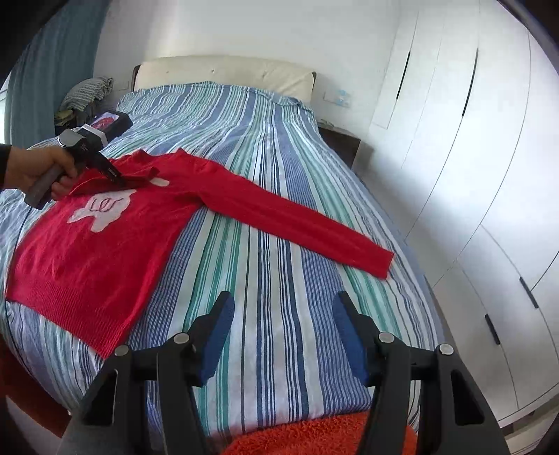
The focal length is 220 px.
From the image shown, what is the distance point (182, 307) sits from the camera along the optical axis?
207 millimetres

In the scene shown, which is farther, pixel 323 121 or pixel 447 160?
pixel 323 121

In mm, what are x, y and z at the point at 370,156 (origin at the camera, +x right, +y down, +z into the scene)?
(794, -758, 1720)

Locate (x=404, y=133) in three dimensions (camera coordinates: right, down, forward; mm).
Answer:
(870, -767, 1214)

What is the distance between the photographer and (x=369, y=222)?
1.336 feet

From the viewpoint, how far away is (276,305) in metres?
0.235

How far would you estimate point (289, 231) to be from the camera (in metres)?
0.333

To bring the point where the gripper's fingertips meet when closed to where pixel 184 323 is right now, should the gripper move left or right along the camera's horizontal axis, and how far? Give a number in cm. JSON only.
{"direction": "left", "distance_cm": 10.2}

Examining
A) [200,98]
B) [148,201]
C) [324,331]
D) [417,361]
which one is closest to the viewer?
[417,361]

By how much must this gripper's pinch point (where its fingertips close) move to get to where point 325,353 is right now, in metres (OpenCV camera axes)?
(0.045, 0.081, 0.073)

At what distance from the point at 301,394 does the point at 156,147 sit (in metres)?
0.690

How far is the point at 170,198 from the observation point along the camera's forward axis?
0.339m

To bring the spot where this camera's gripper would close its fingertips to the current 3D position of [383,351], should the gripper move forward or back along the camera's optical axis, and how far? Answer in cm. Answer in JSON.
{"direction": "back", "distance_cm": 6.2}

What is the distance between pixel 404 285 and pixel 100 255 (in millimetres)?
445

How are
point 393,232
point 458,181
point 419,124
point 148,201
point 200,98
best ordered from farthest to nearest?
point 200,98 → point 419,124 → point 458,181 → point 393,232 → point 148,201

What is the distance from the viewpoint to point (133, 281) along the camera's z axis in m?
0.205

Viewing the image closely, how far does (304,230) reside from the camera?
1.125ft

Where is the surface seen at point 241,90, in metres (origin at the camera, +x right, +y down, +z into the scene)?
(-0.305, -1.123, 1.304)

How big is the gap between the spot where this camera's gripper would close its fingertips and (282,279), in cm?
13.7

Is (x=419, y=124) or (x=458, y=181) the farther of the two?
(x=419, y=124)

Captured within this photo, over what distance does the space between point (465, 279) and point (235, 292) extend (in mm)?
983

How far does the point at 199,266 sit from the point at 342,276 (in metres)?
0.192

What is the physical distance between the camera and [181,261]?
0.252m

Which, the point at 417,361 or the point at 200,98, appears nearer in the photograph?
the point at 417,361

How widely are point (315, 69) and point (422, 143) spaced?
3.717 feet

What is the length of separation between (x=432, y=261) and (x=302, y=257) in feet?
3.258

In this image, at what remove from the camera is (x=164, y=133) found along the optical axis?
72.8cm
